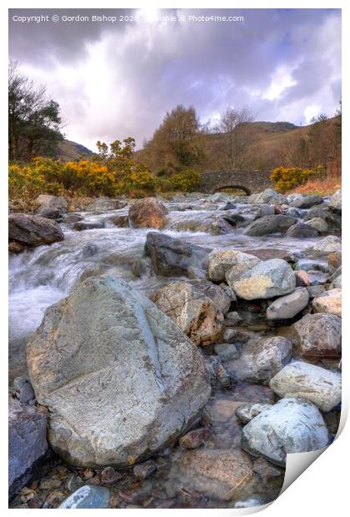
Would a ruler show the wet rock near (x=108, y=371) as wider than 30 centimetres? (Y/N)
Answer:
Y
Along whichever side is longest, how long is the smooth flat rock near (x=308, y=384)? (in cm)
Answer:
29.7 centimetres
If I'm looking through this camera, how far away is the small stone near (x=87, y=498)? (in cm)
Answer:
159.6 centimetres
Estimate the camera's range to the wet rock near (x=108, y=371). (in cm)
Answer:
175.1 centimetres
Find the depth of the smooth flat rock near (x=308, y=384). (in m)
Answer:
1.951 metres
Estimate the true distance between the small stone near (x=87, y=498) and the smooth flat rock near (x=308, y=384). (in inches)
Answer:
39.2 inches
